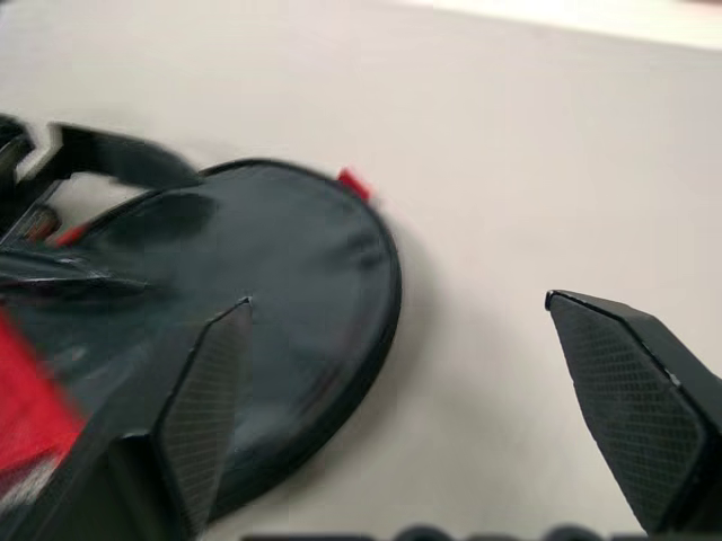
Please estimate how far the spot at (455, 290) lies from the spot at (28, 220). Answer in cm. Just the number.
20.6
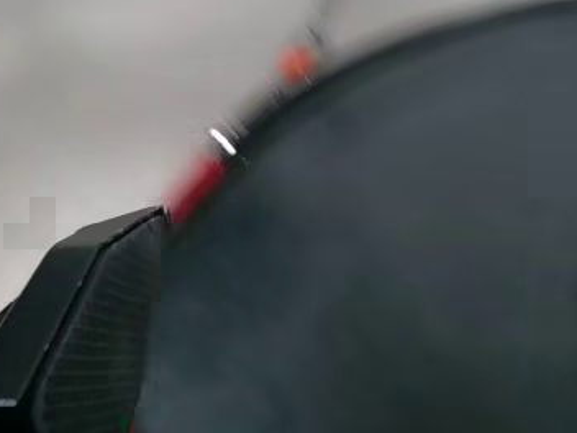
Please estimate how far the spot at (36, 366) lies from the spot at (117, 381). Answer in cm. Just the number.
1.8
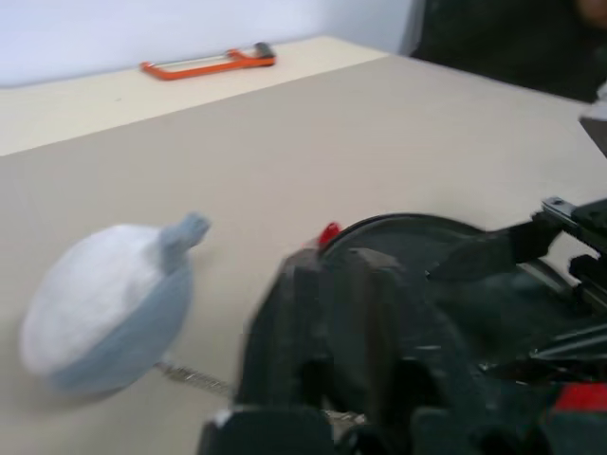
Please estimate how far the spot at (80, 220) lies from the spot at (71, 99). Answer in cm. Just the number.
28.9
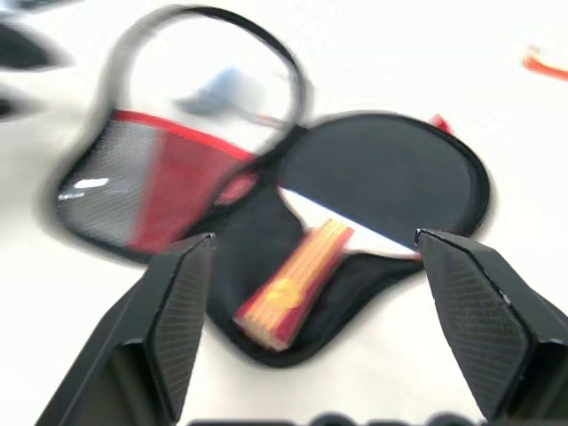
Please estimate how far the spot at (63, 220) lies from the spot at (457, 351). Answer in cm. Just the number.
27.5
